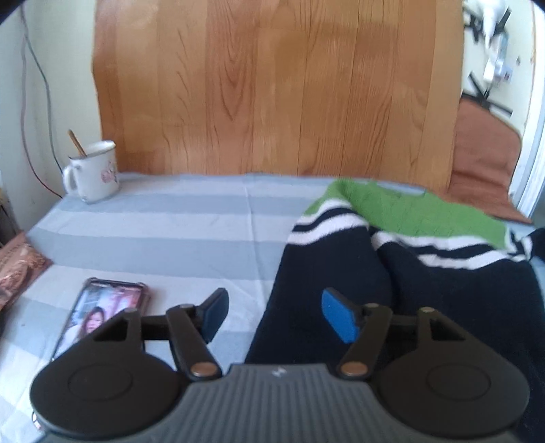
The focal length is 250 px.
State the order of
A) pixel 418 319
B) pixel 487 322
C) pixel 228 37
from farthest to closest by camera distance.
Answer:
pixel 228 37 → pixel 487 322 → pixel 418 319

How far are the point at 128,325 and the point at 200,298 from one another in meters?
0.113

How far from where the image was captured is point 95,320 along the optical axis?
5.71 inches

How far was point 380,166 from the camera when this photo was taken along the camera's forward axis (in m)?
0.468

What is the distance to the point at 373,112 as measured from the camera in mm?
417

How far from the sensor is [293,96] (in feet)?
1.322

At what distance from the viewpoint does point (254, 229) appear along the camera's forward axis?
280 mm

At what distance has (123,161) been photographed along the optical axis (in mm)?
440

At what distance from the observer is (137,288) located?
182 millimetres

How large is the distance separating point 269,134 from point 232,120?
72mm

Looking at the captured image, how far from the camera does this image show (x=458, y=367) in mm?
51

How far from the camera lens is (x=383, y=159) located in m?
0.462

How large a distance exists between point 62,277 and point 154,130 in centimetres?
33.9

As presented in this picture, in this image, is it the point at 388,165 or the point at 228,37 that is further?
the point at 388,165

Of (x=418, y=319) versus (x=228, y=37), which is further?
(x=228, y=37)

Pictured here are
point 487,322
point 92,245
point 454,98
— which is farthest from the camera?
point 454,98

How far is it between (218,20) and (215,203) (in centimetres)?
32.3

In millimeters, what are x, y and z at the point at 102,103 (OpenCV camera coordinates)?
(-348, -262, 368)

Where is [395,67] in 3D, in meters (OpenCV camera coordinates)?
(0.221, -0.315, 0.366)

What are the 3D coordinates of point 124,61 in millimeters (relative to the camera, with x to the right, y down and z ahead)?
(-283, -321, 326)

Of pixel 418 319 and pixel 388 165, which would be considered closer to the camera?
pixel 418 319

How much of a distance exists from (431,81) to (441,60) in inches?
2.38

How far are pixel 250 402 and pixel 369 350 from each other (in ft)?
0.127
